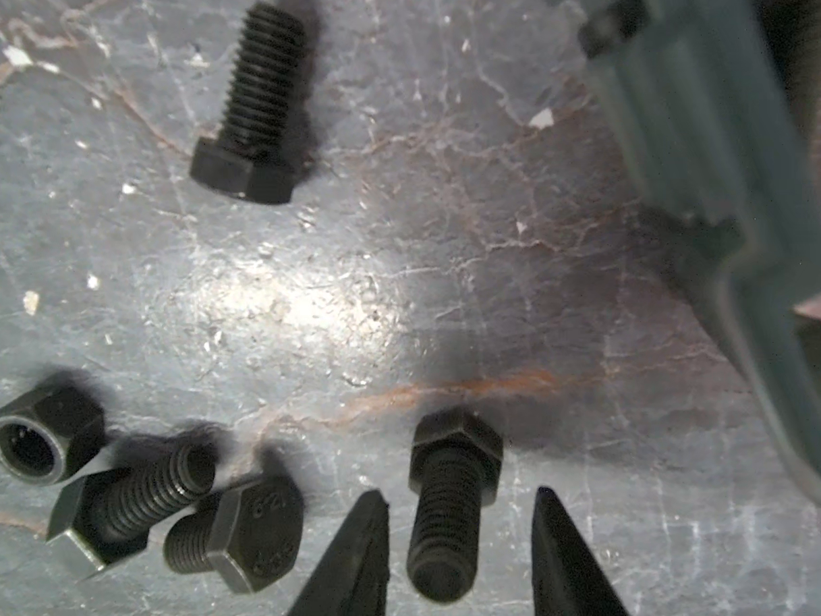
<question>From the camera's view, which way should the lone screw at 253,100 not be slid if it is meant to get closer to the black nut at 41,434 sideways: left or right?</question>
<answer>right</answer>
<question>If you removed whichever of the black nut at 41,434 or the lone screw at 253,100 is further right in the image, which would remain?</question>
<answer>the black nut</answer>
